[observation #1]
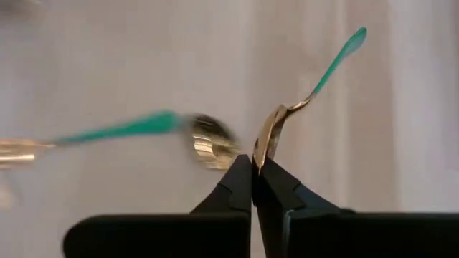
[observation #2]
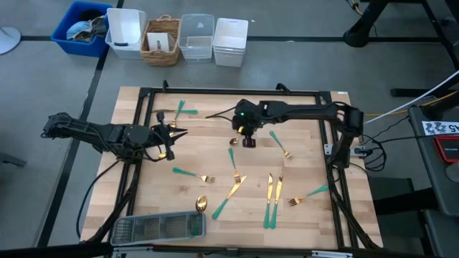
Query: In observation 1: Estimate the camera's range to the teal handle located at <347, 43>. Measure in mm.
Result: 235 millimetres
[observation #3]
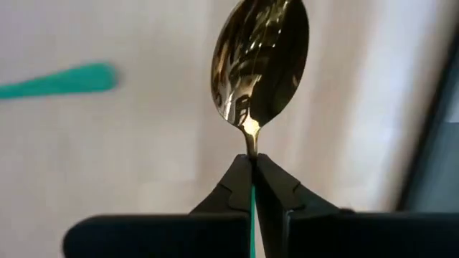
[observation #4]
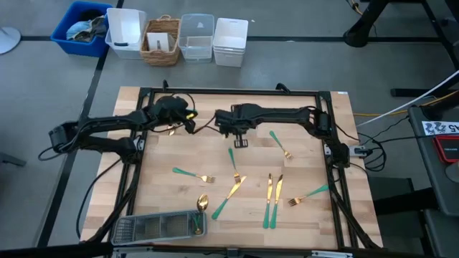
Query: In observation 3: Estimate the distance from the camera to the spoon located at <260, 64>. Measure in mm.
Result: 94 millimetres
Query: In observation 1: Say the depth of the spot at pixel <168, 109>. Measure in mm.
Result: 211 millimetres
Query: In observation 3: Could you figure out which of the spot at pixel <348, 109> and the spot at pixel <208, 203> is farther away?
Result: the spot at pixel <348, 109>
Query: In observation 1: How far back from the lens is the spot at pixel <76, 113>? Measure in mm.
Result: 204 millimetres
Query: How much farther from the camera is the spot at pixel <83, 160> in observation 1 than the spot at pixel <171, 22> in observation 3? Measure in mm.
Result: 42 millimetres
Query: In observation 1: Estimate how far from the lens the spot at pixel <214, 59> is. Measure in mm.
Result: 221 millimetres
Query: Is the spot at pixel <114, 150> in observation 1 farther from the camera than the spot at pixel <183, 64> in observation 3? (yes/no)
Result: yes
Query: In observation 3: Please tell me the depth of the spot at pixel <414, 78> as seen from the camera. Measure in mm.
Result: 240 millimetres
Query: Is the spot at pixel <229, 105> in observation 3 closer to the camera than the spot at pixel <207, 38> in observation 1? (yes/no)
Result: yes
